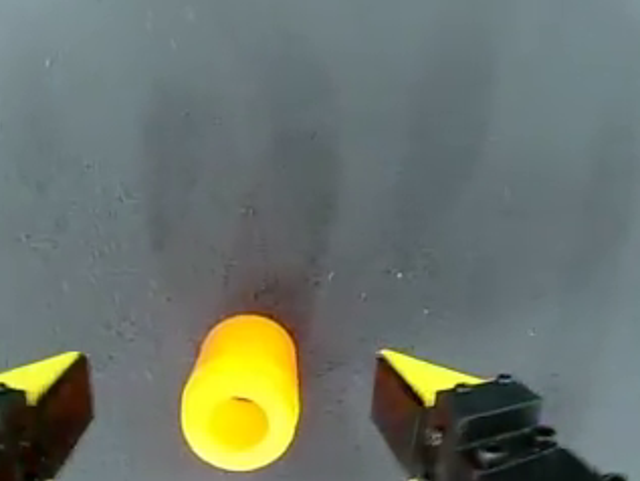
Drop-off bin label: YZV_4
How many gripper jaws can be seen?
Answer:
Two gripper jaws can be seen.
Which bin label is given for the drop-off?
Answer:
YZV_4
At what distance from the camera does the surface at x=307, y=168 appear? Tell me briefly.
Answer:
About 14.2 centimeters.
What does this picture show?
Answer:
A bright hollow object sits on a scuffed grey surface, with the dark, yellow-tipped jaws of a gripper on either side of it.
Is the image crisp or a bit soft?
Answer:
The image is a bit soft and lacks fine detail.
When you look at this photo, can you tell me which of the two, the surface at x=231, y=393 or the surface at x=485, y=164, is positioned farther away from the camera that took it? Tell me briefly.
Answer:
The surface at x=485, y=164 is farther.
Hey, which is nearer the camera, the surface at x=25, y=411 or the orange cylinder @ x=241, y=389? Tell me briefly.
Answer:
Going with the surface at x=25, y=411.
